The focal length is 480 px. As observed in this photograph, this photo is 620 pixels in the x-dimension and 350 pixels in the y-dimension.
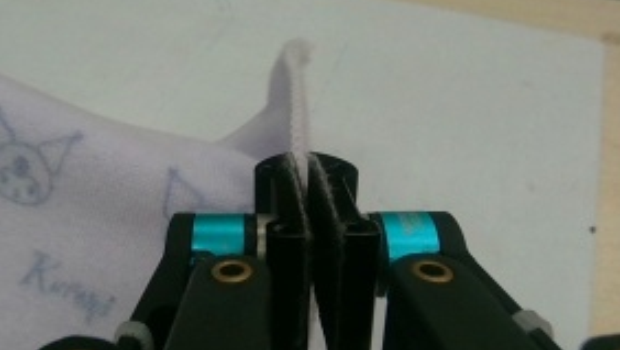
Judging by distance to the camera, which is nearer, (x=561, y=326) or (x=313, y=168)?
(x=313, y=168)

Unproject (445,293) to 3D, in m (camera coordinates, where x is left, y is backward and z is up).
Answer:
(-0.018, -0.067, -0.016)

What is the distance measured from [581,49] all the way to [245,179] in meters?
0.206

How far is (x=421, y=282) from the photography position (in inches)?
2.73

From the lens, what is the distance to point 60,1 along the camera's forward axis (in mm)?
294

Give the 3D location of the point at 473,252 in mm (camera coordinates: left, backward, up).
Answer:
(-62, -192, -30)

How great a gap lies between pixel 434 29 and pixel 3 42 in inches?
9.96

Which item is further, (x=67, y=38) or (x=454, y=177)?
(x=67, y=38)

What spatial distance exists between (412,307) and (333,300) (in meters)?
0.019

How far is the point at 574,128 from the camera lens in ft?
0.762

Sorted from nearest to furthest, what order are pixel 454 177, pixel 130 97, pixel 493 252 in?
pixel 493 252
pixel 454 177
pixel 130 97

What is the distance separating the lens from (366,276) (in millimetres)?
80

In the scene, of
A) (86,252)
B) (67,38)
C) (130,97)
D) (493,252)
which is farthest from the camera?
(67,38)

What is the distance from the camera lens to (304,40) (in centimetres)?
26.7

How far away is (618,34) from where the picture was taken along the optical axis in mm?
308

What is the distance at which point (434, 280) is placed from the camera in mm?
70

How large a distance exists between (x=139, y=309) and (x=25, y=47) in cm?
26.3

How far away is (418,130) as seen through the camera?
22.9cm

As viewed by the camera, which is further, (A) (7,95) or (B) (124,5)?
(B) (124,5)

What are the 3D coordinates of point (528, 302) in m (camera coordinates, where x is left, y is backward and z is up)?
(-0.077, -0.180, -0.046)

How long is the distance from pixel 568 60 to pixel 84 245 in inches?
9.79

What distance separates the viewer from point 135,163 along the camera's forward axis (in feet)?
0.532

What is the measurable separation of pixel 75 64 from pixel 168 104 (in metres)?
0.068
